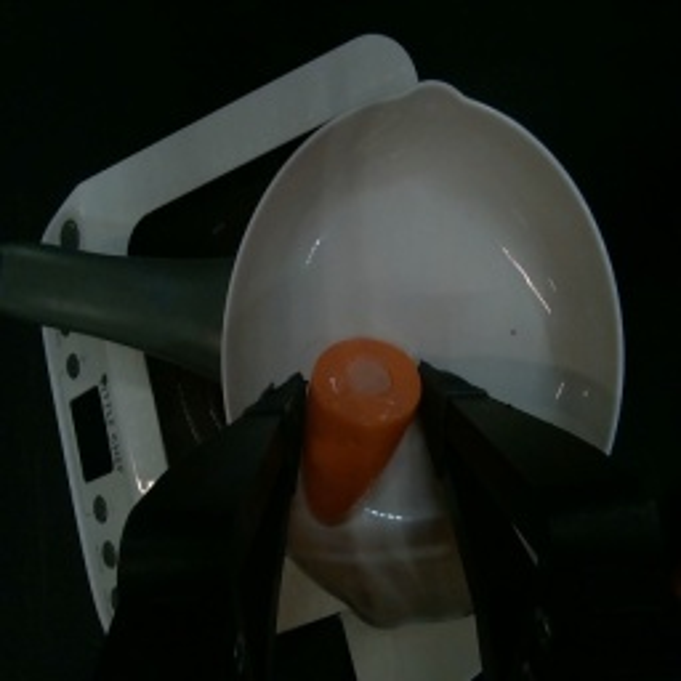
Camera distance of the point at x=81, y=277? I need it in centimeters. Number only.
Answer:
15.2
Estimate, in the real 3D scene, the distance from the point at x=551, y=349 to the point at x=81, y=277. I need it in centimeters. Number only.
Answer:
16.5
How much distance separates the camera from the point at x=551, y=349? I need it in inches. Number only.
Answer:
5.2
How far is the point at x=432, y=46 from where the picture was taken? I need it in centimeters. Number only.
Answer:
17.0
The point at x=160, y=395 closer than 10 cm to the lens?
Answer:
No.
